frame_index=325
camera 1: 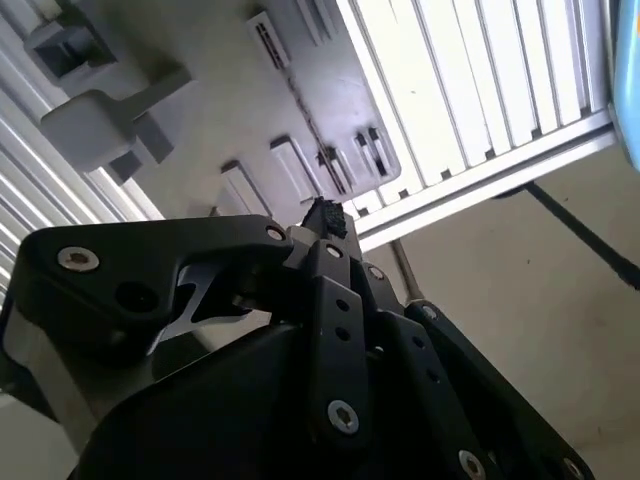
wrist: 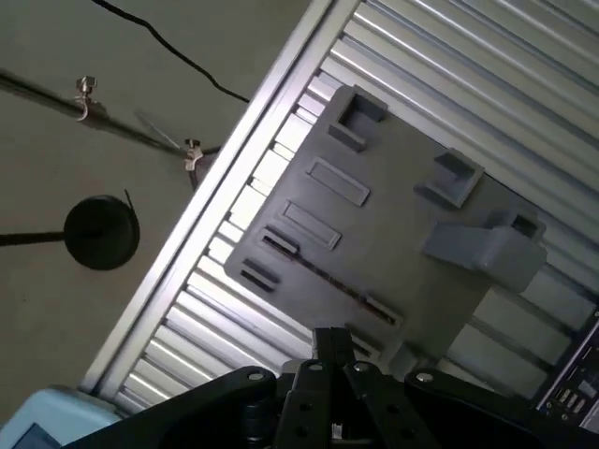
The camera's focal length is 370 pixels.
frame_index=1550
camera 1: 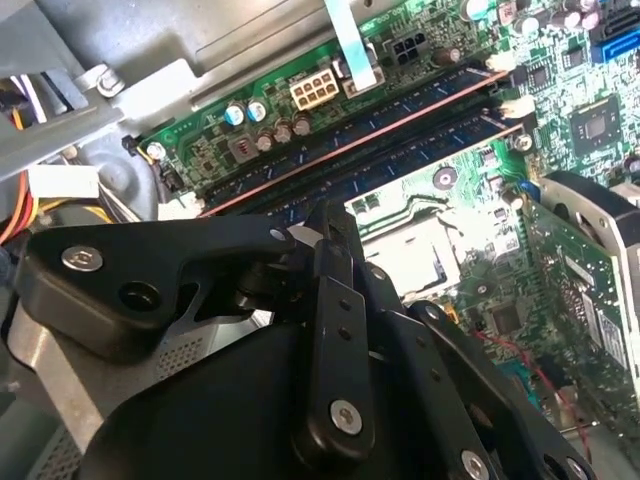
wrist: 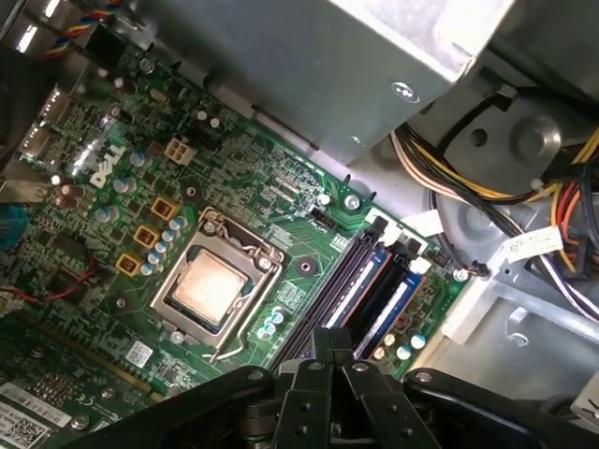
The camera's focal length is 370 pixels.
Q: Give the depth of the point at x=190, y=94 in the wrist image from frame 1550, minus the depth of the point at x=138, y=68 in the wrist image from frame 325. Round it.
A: -37 in
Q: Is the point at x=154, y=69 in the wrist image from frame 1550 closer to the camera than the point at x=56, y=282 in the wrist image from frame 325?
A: Yes
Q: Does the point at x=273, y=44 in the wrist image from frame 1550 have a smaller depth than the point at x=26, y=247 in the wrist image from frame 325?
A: Yes
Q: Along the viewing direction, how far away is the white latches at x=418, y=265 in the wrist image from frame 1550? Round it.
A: 7 in
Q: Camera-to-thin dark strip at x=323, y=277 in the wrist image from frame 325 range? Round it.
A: 13 in
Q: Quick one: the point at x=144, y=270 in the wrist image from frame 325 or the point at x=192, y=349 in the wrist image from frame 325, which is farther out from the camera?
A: The point at x=144, y=270 in the wrist image from frame 325
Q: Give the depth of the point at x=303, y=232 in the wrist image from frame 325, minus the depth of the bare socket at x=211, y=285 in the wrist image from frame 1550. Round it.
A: 5 in
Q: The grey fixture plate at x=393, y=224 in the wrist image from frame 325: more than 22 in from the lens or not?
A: No
